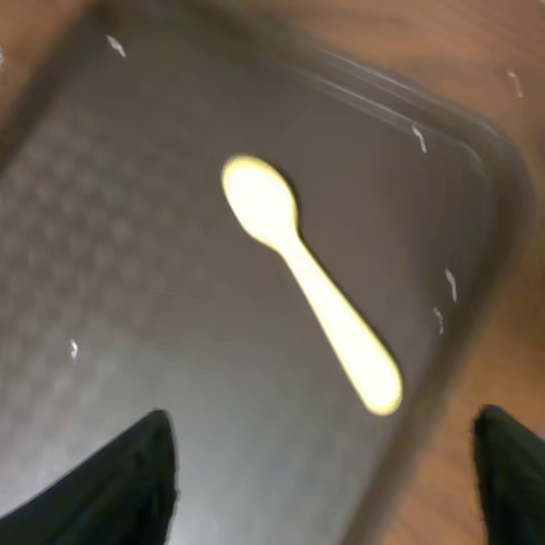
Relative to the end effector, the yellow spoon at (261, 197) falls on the left.
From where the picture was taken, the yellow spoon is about two hundred ninety millimetres away.
